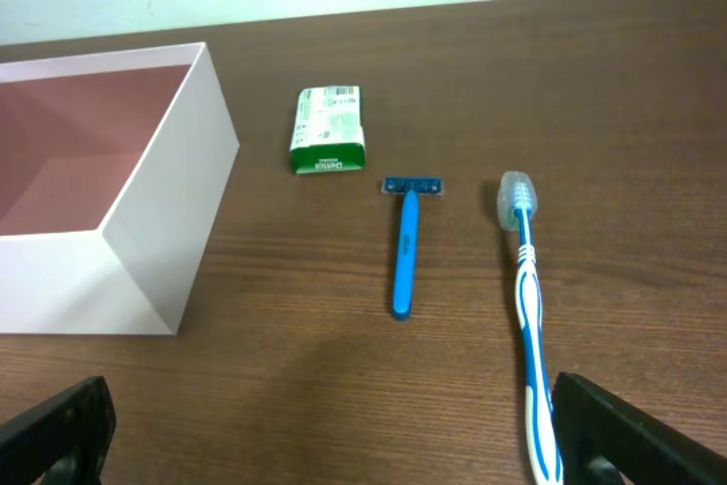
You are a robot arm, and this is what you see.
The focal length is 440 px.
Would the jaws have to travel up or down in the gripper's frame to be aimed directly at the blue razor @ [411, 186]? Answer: down
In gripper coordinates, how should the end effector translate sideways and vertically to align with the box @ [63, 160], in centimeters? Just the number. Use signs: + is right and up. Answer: -24.5, -3.0
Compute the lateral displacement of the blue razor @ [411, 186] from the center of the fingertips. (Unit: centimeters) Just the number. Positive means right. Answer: +6.2
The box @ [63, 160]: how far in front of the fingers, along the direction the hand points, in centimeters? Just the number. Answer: 32.9
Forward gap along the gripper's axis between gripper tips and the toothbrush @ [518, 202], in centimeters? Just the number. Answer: 18.2
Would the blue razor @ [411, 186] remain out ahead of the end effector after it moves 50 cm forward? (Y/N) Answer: N.
